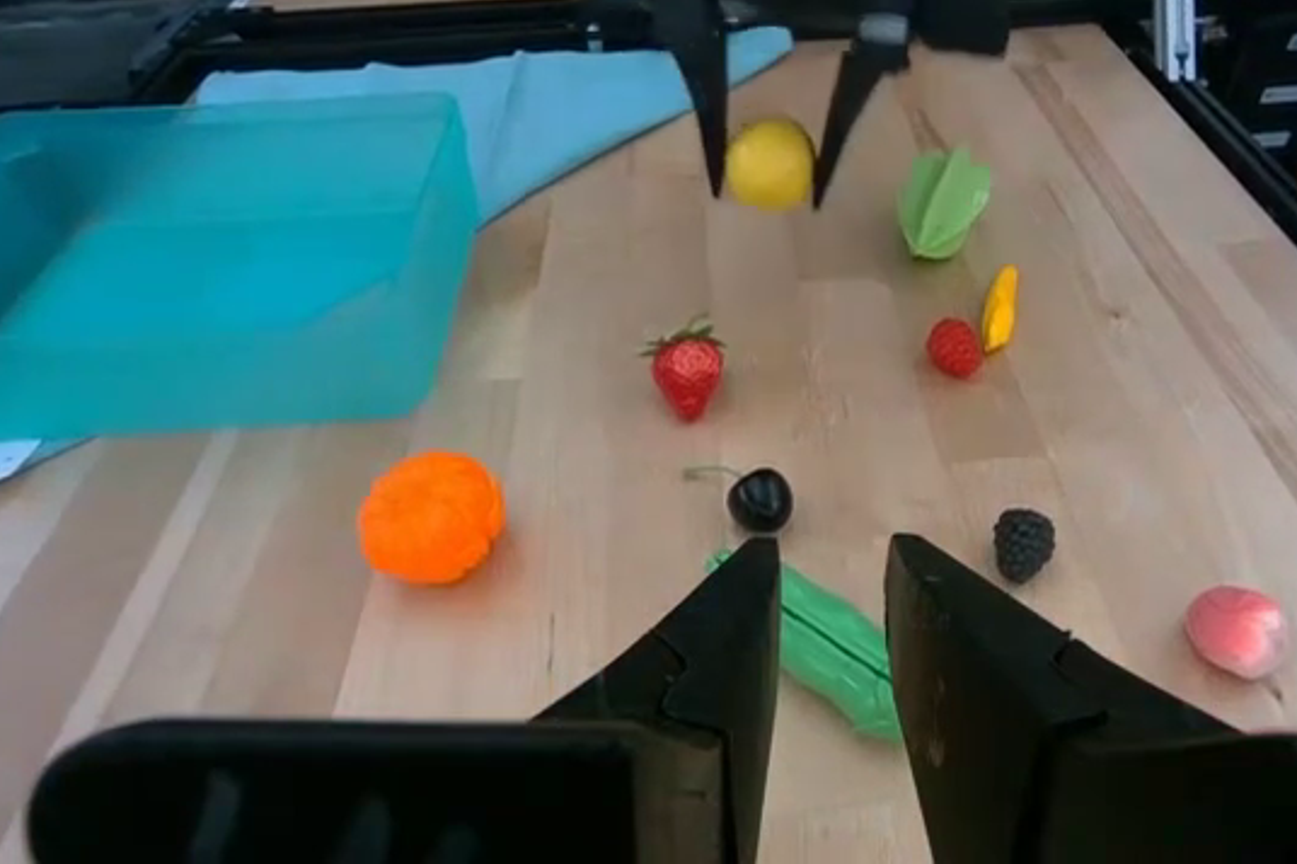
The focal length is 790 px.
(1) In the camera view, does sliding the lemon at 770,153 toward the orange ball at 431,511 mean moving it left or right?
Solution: Left
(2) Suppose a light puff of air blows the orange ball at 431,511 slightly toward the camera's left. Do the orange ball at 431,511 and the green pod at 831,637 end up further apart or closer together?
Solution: Further apart
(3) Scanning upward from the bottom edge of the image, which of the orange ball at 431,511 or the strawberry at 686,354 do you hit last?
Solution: The strawberry
